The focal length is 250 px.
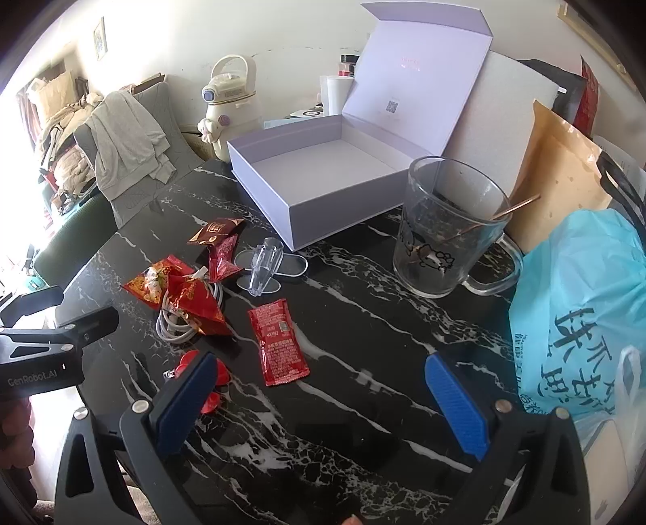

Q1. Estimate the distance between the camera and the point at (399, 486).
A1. roughly 129 millimetres

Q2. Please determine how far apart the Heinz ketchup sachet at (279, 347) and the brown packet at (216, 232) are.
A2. roughly 151 millimetres

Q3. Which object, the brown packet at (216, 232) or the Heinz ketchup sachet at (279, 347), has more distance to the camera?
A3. the brown packet

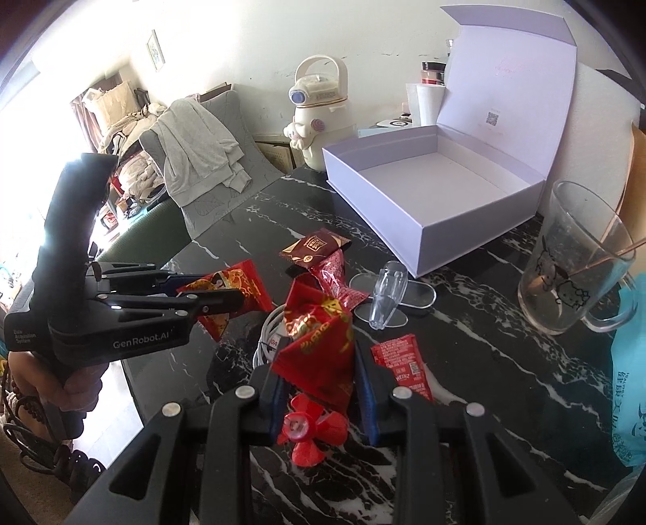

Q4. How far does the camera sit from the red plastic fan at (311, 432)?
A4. roughly 131 millimetres

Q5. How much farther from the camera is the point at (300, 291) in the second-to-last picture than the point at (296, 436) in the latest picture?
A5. 104 millimetres

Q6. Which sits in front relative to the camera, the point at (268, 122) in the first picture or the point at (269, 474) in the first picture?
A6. the point at (269, 474) in the first picture

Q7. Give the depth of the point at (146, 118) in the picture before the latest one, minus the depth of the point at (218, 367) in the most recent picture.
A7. 430 millimetres

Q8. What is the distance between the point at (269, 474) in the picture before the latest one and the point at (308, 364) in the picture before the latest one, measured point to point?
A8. roughly 95 millimetres

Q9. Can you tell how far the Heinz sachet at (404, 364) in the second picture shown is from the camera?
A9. roughly 162 millimetres

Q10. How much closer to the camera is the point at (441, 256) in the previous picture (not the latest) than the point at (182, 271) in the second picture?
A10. 126 millimetres

